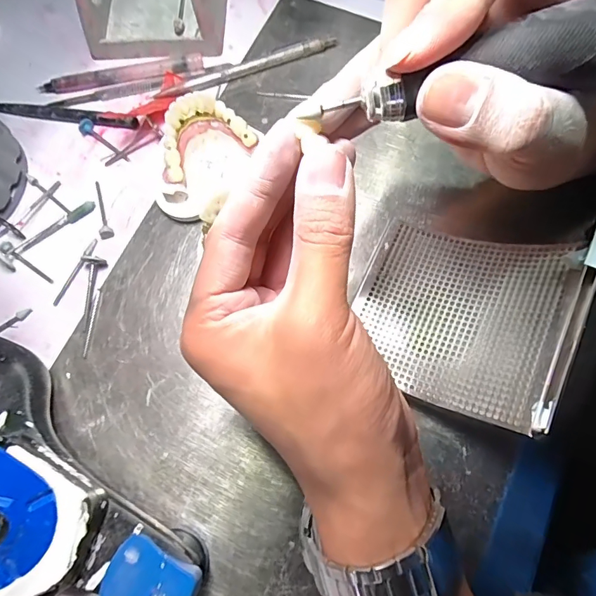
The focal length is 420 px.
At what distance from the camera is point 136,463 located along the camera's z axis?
240 mm

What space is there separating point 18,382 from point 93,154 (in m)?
0.161

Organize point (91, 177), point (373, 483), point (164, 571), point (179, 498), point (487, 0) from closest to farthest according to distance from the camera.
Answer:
point (487, 0), point (373, 483), point (164, 571), point (179, 498), point (91, 177)

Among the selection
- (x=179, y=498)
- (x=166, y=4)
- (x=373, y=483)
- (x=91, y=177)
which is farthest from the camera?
(x=166, y=4)

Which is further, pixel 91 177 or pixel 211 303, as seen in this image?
pixel 91 177

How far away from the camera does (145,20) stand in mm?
320

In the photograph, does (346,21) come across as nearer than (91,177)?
No

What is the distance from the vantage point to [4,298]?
0.271 metres

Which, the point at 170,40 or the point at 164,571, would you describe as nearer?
the point at 164,571

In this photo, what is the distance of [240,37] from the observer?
317mm

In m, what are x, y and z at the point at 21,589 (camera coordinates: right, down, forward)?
(-0.121, 0.127, 0.184)

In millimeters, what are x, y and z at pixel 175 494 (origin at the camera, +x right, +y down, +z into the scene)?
(-68, 110, 234)

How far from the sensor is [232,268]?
0.503 feet

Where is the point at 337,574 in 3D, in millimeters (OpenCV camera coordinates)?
(14, 95, 144)

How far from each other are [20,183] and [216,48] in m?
0.169

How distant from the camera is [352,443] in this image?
0.135 metres

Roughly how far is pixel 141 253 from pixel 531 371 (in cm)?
23.3

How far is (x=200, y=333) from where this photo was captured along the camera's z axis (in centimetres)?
15.3

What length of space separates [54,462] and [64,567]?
48 millimetres

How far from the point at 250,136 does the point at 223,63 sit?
0.094 meters

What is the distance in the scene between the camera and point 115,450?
9.55 inches

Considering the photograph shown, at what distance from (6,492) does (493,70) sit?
24.8cm

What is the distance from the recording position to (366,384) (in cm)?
13.7
